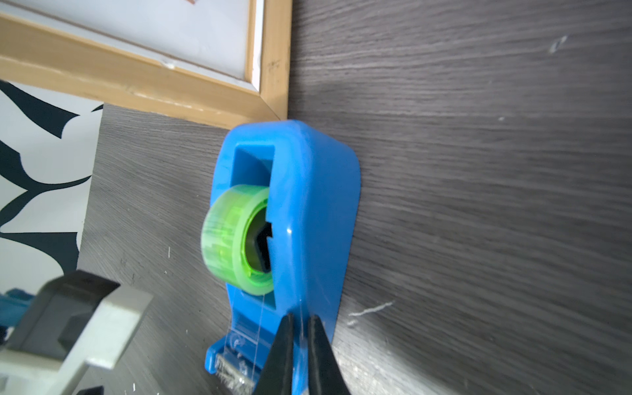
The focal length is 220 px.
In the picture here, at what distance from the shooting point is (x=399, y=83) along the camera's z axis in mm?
108

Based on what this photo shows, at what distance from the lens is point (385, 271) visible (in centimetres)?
10.6

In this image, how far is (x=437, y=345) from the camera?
9.3 centimetres

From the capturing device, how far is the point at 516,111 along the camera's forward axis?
0.084 m

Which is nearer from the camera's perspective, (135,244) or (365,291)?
(365,291)

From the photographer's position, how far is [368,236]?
0.365 ft

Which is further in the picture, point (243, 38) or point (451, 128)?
point (243, 38)

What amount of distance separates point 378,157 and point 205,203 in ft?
0.473

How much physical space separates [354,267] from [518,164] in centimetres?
7.8

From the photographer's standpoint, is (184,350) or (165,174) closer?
(184,350)

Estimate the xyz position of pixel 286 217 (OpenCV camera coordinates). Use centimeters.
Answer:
(-0.7, 0.6, 7.3)

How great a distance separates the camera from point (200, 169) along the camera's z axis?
7.64 inches

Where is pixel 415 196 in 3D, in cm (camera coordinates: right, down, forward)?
(5.0, -0.1, 10.1)

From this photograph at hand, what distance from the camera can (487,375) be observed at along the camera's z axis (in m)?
0.084

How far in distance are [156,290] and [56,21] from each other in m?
0.208

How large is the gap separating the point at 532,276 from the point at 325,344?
3.05 inches

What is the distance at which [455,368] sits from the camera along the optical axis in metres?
0.089

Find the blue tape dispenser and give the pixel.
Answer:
(318, 205)
